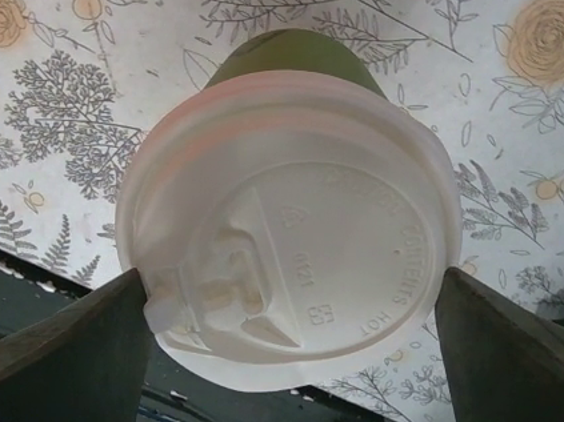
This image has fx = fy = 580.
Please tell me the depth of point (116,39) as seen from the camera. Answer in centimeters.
26.3 centimeters
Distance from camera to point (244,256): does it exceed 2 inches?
Yes
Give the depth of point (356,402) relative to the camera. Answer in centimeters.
36.4 centimeters
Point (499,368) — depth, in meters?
0.101 meters
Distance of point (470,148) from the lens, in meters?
0.286 meters
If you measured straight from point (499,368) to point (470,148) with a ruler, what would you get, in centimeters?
20.2 centimeters
